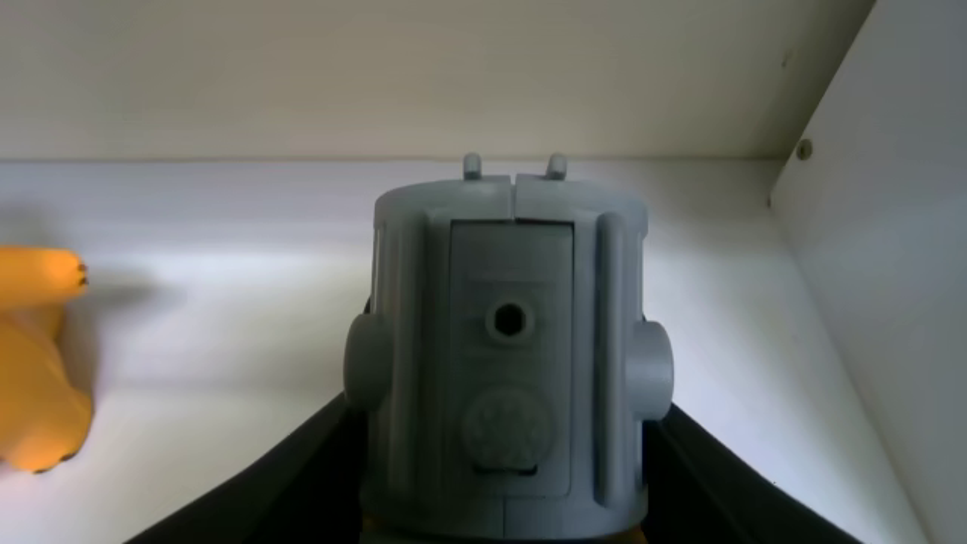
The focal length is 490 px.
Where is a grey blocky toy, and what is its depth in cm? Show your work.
Position in the image: (509, 363)
Edge pixels: (346, 348), (670, 348)
Apparent span = 670 - 346 = 324 px
True span ≈ 5.3 cm
Depth = focal length · true span / apparent span = 490 · 5.3 / 324 = 8.0 cm
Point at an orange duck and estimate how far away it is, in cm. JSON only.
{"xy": [38, 363], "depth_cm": 14.2}
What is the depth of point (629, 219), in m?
0.081
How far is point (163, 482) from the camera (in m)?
0.143
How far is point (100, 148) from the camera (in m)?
0.236
